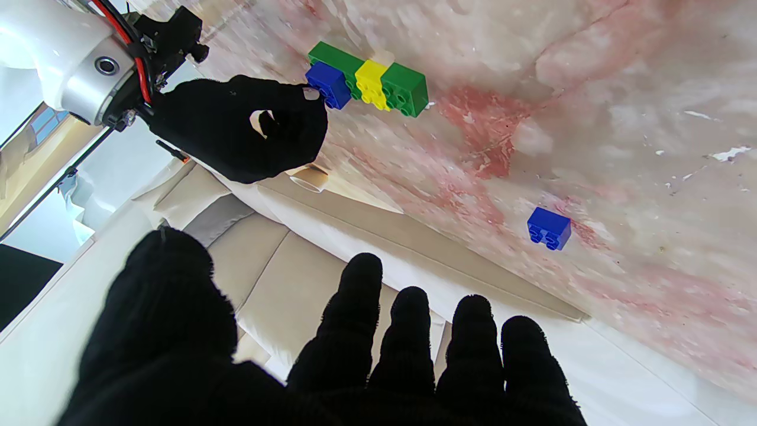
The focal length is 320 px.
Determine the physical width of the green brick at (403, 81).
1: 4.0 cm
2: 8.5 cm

1

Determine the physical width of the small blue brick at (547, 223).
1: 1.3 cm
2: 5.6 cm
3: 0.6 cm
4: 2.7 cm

4

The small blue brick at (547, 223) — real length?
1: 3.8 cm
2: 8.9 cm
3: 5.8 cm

1

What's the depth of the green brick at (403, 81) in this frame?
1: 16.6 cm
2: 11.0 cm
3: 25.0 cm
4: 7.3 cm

3

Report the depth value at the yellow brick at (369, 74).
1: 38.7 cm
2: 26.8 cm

2

